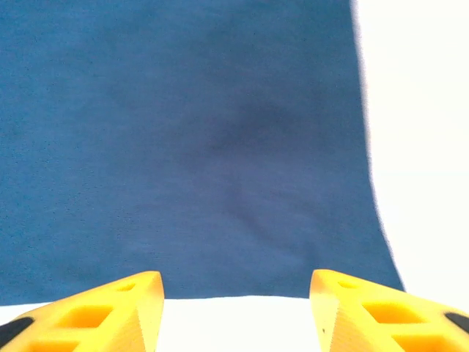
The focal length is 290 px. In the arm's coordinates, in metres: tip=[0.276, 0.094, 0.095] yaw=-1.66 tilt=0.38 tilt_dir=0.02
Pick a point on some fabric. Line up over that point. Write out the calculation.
Fabric: at (183, 136)
Where the gripper would land: (240, 223)
Gap right in the image ≈ -0.034 m
Gap up in the image ≈ 0.053 m
Image right, in the arm's axes = (cos(yaw), sin(yaw)) = (cos(-1.66), sin(-1.66)) = (-0.089, -0.996)
Image up, in the arm's axes = (-sin(yaw), cos(yaw)) = (0.996, -0.089)
Move = gap right × image right + gap up × image up = -0.034 × (-0.089, -0.996) + 0.053 × (0.996, -0.089) = (0.056, 0.029) m
Goal = tip + move = (0.276, 0.094) + (0.056, 0.029) = (0.332, 0.123) m
Distance to move = √(0.056² + 0.029²) = 0.063 m
Lined up before moving (within 0.02 m)? 0.063 ≥ 0.02, so no
